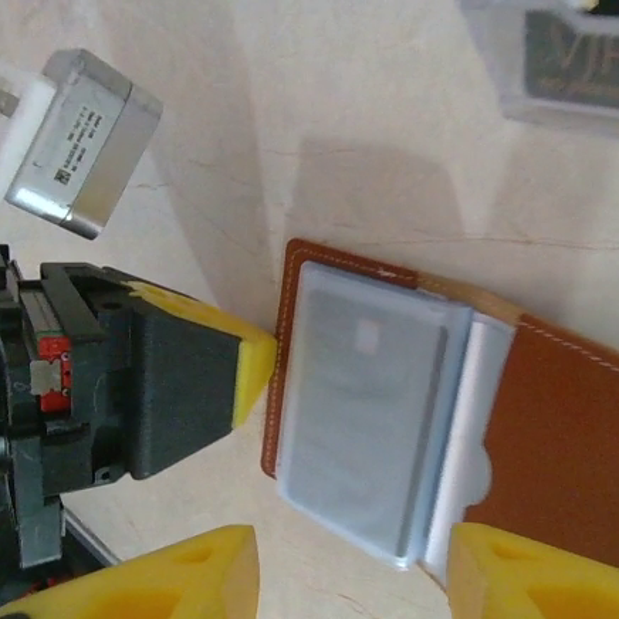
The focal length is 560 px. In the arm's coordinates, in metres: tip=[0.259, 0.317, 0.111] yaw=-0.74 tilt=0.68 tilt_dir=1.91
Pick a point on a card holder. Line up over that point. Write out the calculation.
Card holder: pixel (591, 442)
Spot straight below the gripper: (523, 421)
Gap right in the image: about 0.019 m
Gap up in the image: about -0.003 m
Image right, in the arm's axes = (cos(yaw), sin(yaw)) = (cos(-0.74), sin(-0.74)) = (0.738, -0.674)
Image up, in the arm's axes = (-sin(yaw), cos(yaw)) = (0.674, 0.738)
Move = gap right * image right + gap up * image up = 0.019 * (0.738, -0.674) + (-0.003) * (0.674, 0.738) = (0.012, -0.015) m
Target = tip + move = (0.259, 0.317) + (0.012, -0.015) = (0.271, 0.302) m
Distance to move = sqrt(0.012^2 + (-0.015)^2) = 0.019 m
Lined up before the move (within 0.02 m)? 0.019 < 0.02, so yes
